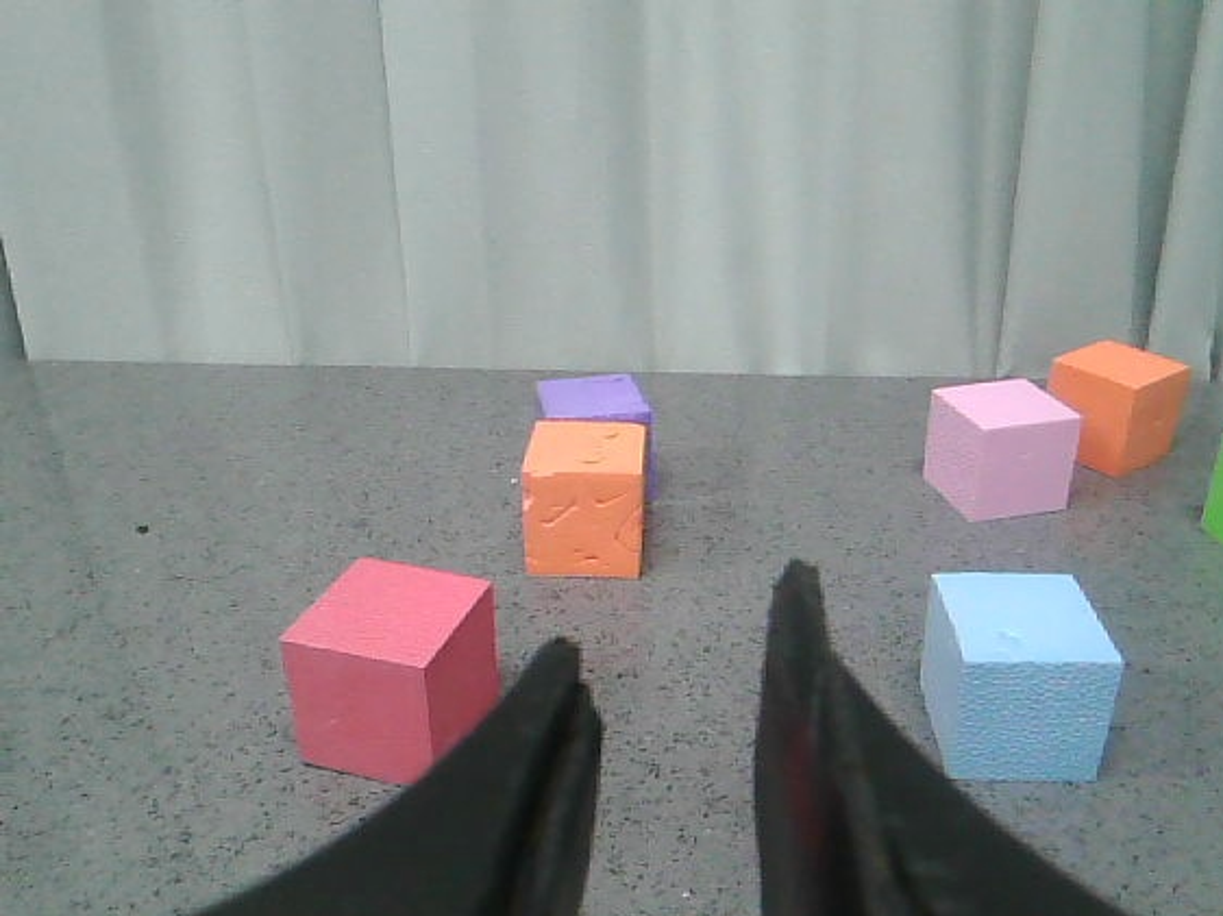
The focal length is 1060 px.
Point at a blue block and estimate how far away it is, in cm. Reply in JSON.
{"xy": [1023, 664], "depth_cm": 40.2}
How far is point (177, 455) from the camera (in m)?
0.678
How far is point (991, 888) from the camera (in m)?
0.073
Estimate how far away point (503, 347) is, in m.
0.811
